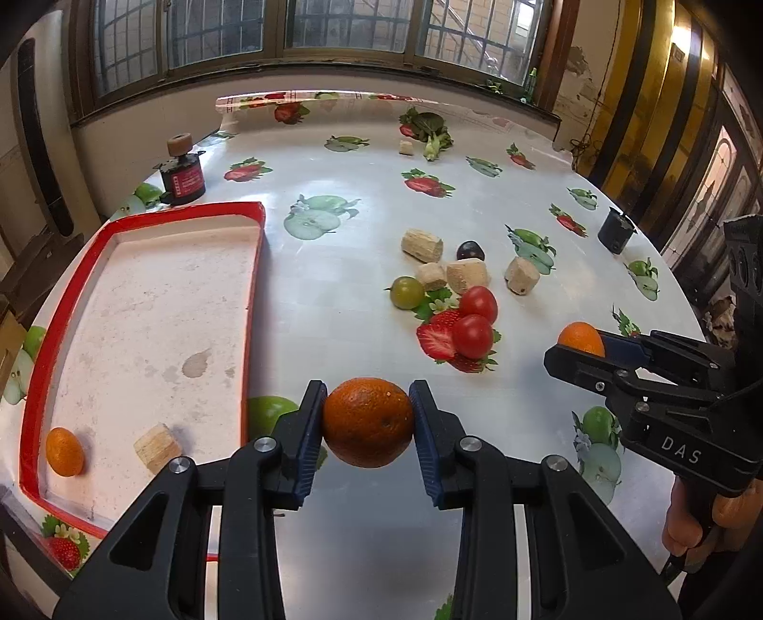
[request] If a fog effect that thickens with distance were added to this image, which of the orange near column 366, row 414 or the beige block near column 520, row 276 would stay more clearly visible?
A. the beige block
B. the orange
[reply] B. the orange
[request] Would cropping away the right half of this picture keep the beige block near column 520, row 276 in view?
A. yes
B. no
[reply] B. no
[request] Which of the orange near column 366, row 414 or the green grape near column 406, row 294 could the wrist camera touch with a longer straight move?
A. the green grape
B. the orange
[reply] A. the green grape
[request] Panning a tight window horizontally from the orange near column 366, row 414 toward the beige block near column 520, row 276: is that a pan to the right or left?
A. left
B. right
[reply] B. right
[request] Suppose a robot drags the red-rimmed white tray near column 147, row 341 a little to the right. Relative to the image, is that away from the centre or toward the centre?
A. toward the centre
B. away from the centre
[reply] A. toward the centre
